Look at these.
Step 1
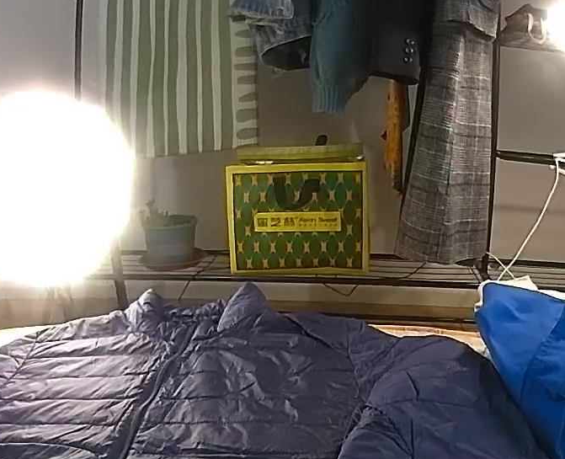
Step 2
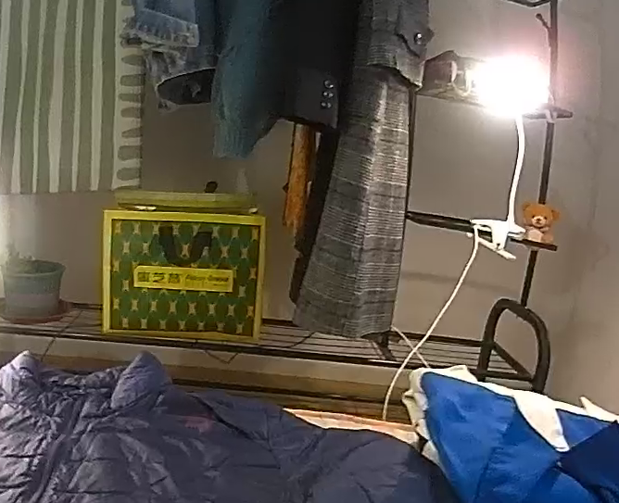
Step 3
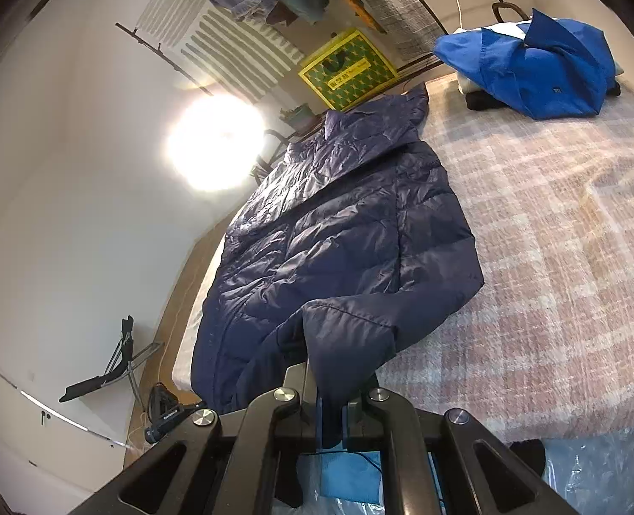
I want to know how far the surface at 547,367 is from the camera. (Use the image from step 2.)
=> 121.3 cm.
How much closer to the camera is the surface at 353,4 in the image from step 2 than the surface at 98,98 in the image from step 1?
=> 32.9 cm.
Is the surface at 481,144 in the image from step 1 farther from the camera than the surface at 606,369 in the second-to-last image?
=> No.
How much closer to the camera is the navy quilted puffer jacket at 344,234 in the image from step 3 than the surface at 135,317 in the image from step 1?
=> 43.6 cm.
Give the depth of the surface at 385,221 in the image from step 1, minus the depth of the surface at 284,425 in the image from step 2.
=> 81.4 cm.
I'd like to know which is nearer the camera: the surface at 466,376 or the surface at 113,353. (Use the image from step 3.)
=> The surface at 466,376.
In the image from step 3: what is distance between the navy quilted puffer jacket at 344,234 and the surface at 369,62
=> 94.5 cm.
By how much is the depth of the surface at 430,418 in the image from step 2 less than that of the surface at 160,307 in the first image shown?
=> 24.6 cm.
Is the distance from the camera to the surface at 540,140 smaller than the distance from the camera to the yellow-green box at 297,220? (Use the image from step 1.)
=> No.
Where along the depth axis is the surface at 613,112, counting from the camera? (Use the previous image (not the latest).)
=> 155.6 cm.
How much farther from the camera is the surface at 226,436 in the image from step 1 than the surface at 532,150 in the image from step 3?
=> 25.2 cm.
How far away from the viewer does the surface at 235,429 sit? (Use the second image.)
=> 57.9 cm.
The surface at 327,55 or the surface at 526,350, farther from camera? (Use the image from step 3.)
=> The surface at 327,55.
